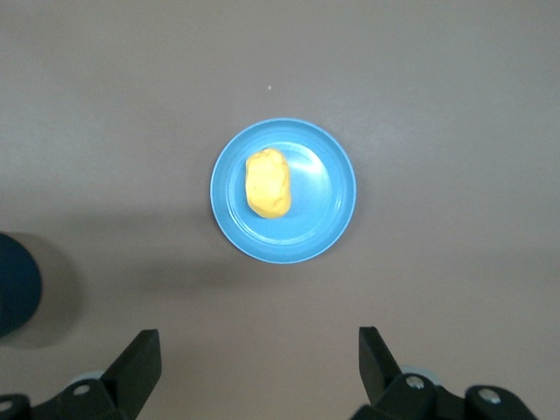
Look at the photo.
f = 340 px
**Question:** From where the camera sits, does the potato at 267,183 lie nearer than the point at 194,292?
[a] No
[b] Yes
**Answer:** b

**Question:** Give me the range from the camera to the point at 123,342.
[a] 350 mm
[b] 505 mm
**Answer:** b

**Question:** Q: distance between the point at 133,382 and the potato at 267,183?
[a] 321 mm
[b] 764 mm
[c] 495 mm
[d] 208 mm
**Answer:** a

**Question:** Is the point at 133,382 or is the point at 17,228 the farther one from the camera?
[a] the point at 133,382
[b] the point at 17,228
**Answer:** b

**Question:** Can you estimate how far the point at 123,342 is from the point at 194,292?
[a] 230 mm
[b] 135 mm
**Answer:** b

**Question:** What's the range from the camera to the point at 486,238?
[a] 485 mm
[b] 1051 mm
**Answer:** a

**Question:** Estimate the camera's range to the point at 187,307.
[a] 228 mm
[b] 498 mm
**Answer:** b

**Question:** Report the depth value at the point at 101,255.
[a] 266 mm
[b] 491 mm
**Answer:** b

